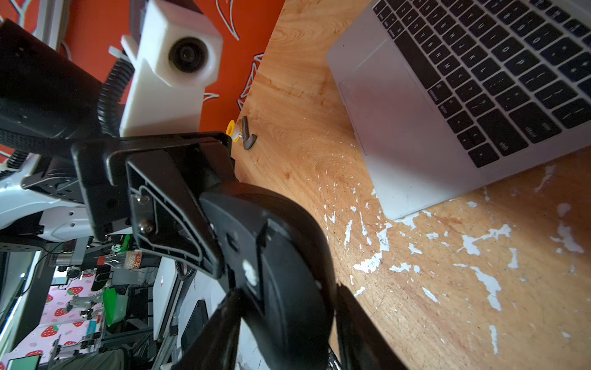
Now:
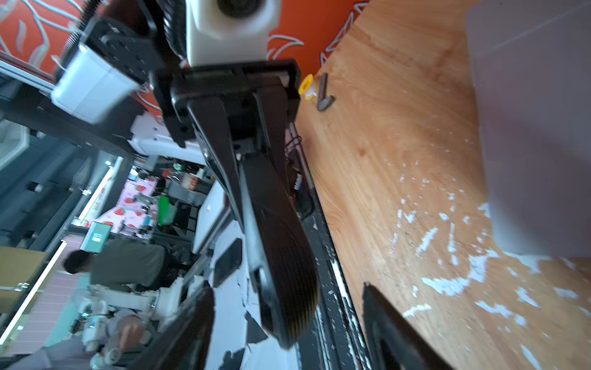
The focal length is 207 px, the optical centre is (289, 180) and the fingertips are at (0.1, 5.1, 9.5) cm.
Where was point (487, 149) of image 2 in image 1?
[363, 147]
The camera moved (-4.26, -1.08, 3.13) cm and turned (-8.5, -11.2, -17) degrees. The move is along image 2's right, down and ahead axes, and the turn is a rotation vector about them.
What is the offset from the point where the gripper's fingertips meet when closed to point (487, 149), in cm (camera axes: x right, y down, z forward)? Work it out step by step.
In image 1: (363, 147)
Lens distortion: small
Without the rotation = (363, 147) rotated by (8.5, 11.2, 17) degrees = (428, 143)
Parallax in x = 428 - 487 = -59 px
Pixels from centre = 428 - 289 = 139 px
Depth = (focal length × move right - pixels from centre × move ahead) / parallax = (207 × (-4.26) - 139 × 3.13) / (-59) = (-881.82 - 435.07) / (-59) = -1316.89 / (-59) = 22.3 cm
Right of the camera ≈ 21.4 cm
Down from the camera ≈ -3.2 cm
Offset = (right, down, depth) - fingertips = (21.4, -3.2, 22.3) - (0.1, 5.1, 9.5) = (21.3, -8.3, 12.8) cm
Between the fingers? no
